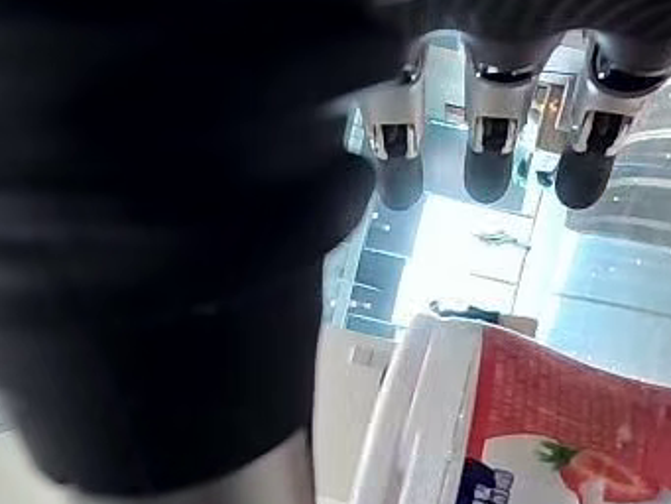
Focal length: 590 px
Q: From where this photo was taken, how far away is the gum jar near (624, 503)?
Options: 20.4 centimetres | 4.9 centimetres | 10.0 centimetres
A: 10.0 centimetres
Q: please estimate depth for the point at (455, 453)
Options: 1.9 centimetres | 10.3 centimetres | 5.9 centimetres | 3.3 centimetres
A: 10.3 centimetres
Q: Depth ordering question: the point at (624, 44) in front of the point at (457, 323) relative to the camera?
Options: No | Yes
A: Yes
